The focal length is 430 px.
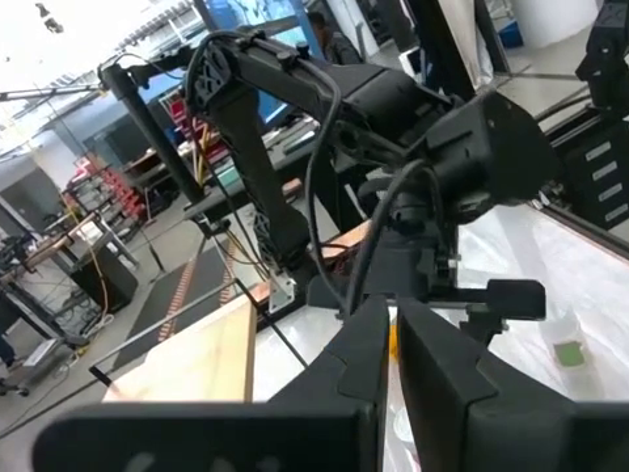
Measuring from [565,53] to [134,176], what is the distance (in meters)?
4.44

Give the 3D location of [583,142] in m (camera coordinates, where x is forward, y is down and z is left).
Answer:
(0.658, -0.155, -0.444)

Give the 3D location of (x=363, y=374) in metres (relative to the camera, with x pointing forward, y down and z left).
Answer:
(0.065, 0.021, -0.008)

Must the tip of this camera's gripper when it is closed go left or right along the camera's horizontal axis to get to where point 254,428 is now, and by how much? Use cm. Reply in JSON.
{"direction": "left", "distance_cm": 2.5}

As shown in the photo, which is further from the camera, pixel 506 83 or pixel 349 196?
pixel 506 83

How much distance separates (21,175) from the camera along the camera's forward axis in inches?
177.28

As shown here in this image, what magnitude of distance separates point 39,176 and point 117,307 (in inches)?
64.41

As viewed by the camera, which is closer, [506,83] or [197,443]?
[197,443]

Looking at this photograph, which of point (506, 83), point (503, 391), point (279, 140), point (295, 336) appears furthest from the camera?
point (506, 83)

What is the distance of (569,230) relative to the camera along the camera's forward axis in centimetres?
51.6

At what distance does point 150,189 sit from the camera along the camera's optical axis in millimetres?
4974

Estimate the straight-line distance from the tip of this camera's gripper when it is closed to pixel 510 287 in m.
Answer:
0.22

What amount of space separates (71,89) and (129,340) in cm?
277.5

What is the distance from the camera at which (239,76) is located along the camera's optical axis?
450mm

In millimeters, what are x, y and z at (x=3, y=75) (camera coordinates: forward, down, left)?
(4177, -1481, 2854)

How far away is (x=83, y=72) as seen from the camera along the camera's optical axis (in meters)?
4.36

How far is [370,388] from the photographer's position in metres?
0.06

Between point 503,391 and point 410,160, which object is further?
point 410,160

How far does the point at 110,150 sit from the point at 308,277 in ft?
15.31

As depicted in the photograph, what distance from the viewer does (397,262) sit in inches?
10.91

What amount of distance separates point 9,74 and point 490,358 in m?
5.23

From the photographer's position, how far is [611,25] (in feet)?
1.94

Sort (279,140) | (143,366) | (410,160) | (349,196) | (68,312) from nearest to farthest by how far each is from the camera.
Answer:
1. (410,160)
2. (143,366)
3. (349,196)
4. (279,140)
5. (68,312)

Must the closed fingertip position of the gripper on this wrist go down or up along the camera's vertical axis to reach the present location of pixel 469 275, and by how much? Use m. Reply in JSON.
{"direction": "down", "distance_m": 0.034}

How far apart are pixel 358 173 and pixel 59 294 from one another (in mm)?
4177

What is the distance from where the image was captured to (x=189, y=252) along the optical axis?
436.7cm

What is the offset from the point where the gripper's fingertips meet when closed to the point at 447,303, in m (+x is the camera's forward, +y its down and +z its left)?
(0.197, 0.030, -0.078)
